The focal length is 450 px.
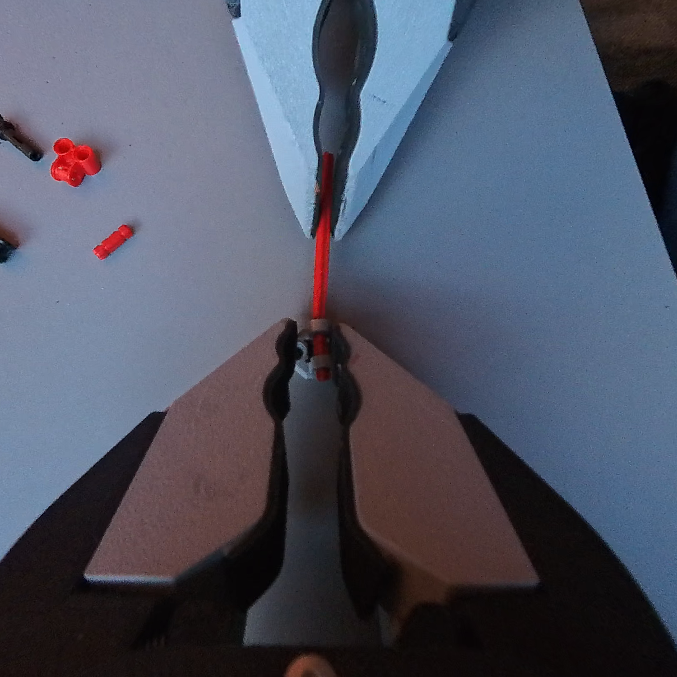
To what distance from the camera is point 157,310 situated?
6.30 inches

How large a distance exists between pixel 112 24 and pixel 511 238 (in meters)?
0.190

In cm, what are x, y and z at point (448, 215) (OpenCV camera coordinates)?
(4.1, -4.6, 17.9)

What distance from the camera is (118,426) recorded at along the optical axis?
0.146 meters

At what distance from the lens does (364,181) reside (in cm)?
15.1

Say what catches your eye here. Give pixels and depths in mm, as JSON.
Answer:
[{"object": "red connector", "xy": [76, 163], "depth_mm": 169}, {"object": "small grey connector", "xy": [311, 349], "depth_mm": 149}, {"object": "red pin", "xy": [113, 241], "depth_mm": 162}, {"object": "grey desk", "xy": [10, 414], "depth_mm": 145}]

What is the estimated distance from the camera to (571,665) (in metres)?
0.054

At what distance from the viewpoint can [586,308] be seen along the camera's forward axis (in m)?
0.169

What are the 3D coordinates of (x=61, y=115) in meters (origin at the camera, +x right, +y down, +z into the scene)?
(-0.112, -0.089, 0.183)

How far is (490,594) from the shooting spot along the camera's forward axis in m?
0.062

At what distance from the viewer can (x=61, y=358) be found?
15.2 centimetres

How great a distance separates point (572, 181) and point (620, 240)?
29 mm

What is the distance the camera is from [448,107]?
0.194m
